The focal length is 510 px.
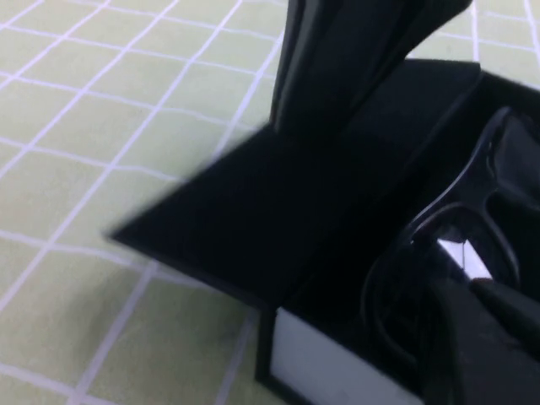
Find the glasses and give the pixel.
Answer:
(447, 254)

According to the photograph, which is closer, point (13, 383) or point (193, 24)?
point (13, 383)

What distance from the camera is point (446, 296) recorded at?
10.1 centimetres

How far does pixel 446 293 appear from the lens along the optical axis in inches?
4.03

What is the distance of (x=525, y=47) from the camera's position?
0.33 m

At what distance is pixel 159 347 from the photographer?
0.531 ft

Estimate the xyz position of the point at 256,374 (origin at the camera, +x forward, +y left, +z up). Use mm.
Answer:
(157, 3, -51)

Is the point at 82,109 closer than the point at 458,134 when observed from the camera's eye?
No

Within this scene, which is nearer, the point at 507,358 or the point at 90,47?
the point at 507,358

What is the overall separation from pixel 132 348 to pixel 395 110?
12.8 centimetres

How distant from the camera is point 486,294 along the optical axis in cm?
10.2

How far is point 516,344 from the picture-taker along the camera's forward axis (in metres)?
0.08

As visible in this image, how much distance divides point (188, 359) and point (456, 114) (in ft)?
0.42

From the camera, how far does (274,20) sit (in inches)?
12.79

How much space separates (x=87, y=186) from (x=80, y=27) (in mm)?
141

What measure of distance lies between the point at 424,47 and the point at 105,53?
191mm

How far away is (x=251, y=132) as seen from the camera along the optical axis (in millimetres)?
243

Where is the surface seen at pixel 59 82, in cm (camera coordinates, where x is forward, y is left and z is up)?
(26.2, 10.6, 6.5)
